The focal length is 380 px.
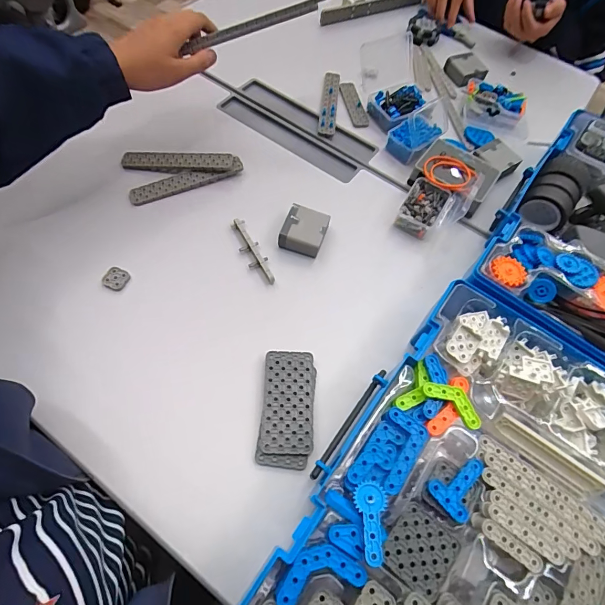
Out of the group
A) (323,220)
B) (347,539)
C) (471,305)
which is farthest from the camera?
(323,220)

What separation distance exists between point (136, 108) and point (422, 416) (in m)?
0.553

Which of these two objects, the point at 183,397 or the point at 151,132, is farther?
the point at 151,132

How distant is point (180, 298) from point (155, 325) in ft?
0.137

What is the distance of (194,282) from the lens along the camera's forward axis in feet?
1.478

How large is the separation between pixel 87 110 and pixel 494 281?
0.470 m

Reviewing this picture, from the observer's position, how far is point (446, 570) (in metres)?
0.291

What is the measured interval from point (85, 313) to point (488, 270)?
0.437 meters

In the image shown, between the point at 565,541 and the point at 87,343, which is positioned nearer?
the point at 565,541

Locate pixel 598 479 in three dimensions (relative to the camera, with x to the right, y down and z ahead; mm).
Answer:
(259, 155, 333)

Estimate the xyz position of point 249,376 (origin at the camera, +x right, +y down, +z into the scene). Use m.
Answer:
(-0.056, 0.078, 0.401)

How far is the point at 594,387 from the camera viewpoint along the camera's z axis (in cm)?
36.3

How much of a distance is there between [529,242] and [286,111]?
0.399 m

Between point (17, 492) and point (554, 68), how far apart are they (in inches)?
39.16

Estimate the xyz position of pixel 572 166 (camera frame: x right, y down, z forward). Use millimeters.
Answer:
(353, -178, 496)

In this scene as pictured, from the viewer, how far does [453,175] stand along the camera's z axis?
0.517m

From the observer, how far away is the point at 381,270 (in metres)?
0.479

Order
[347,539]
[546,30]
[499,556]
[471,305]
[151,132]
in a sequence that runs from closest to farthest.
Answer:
1. [347,539]
2. [499,556]
3. [471,305]
4. [151,132]
5. [546,30]

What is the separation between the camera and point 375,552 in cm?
27.7

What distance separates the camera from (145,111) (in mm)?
556

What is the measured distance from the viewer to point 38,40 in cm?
37.4

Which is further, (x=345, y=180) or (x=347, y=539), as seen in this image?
(x=345, y=180)

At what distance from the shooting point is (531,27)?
64.1 cm
